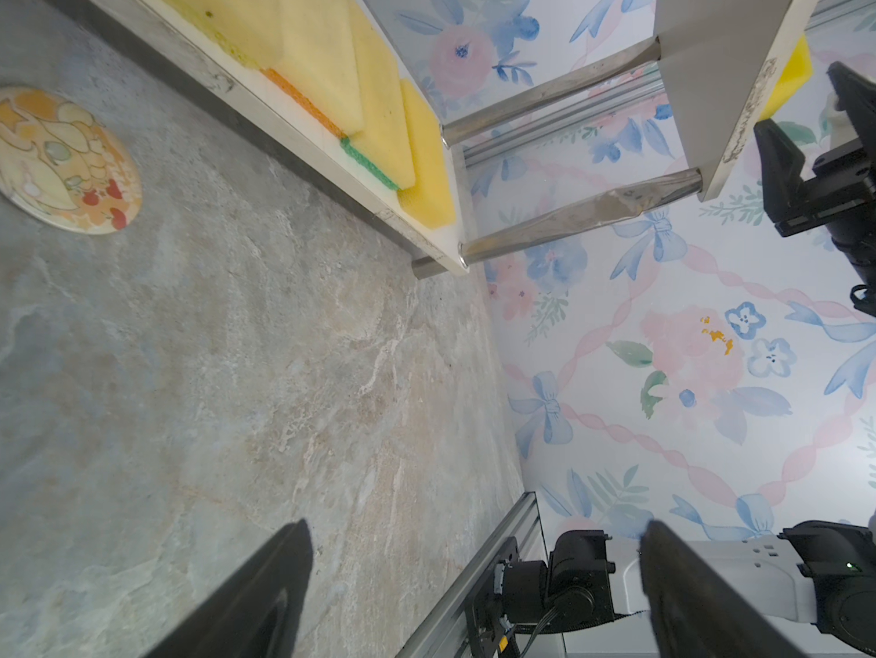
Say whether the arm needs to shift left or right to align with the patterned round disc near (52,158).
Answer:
I'm going with left.
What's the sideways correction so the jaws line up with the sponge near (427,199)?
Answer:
Probably 3.7 centimeters to the left.
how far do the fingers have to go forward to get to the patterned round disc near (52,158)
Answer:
I'd say 11.6 centimeters.
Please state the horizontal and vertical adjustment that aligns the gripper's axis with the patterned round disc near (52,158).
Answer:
You'd move 17.5 centimeters to the left and 7.1 centimeters up.
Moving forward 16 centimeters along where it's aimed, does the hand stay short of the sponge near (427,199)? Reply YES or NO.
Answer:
YES.
